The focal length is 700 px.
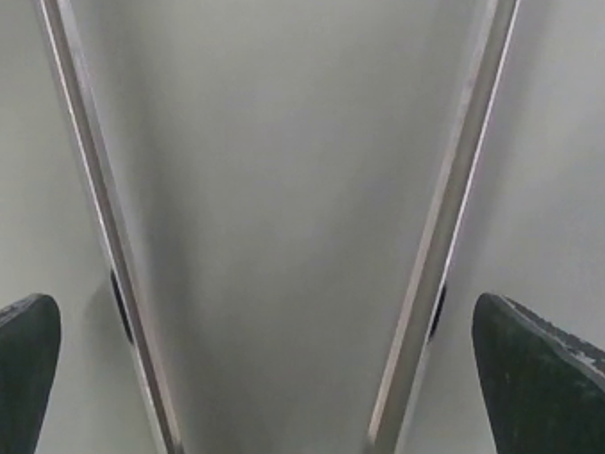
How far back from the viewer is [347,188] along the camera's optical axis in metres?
0.163

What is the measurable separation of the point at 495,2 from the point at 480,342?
0.259 ft

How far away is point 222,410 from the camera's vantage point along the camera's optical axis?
0.162m

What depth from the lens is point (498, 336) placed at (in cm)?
13.5

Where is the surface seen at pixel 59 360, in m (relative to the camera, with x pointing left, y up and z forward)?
(0.056, -0.030, 0.159)

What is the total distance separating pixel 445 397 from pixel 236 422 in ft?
0.162

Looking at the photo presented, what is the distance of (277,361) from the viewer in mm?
163

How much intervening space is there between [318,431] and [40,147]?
0.092 m

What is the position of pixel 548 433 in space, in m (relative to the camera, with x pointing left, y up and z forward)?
(-0.039, -0.032, 0.111)

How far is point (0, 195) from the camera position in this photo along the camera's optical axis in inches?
6.15

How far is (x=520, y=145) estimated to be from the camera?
6.55 inches

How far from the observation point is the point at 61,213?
158 mm

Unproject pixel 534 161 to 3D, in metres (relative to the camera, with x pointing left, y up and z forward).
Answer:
(-0.055, 0.015, 0.167)

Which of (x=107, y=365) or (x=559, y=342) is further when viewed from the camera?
(x=107, y=365)

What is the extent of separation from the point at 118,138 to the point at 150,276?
32 mm

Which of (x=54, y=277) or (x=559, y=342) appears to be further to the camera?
(x=54, y=277)

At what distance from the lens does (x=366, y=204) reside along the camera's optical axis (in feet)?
0.537

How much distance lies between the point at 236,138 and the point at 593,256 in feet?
0.293

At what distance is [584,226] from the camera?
16.8cm

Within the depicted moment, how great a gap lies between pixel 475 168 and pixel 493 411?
0.186 ft

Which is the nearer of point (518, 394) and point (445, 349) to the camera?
point (518, 394)
